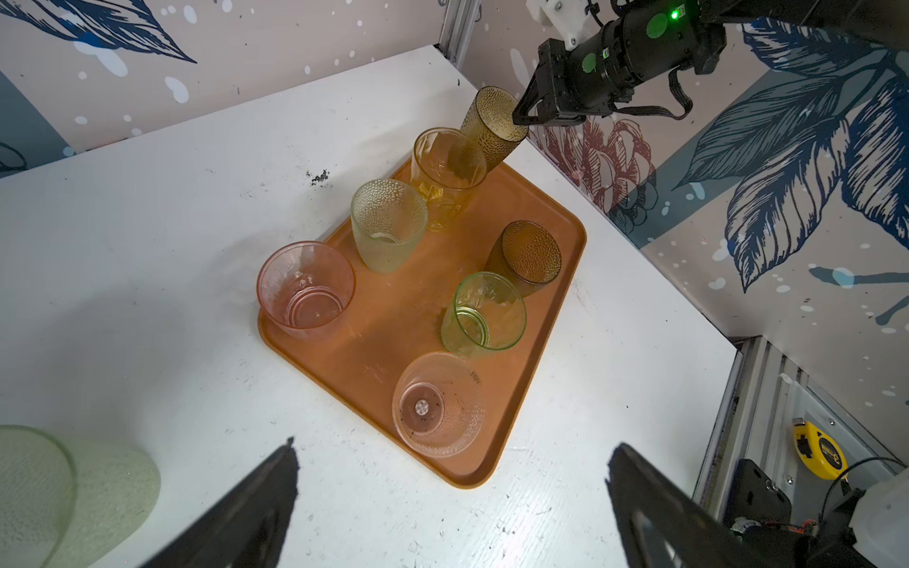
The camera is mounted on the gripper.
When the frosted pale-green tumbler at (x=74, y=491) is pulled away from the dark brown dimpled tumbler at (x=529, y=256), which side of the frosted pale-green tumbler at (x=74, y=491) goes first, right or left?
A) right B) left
B
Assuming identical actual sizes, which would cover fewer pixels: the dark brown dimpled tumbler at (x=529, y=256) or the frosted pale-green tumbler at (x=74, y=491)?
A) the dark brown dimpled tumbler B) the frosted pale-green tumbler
A
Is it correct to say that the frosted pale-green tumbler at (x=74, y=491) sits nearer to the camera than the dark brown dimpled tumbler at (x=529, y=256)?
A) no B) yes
B
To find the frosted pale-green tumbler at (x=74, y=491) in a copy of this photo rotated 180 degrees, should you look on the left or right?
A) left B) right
B
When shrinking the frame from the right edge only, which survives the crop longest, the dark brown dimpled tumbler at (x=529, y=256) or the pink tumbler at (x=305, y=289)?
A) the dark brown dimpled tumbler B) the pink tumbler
B
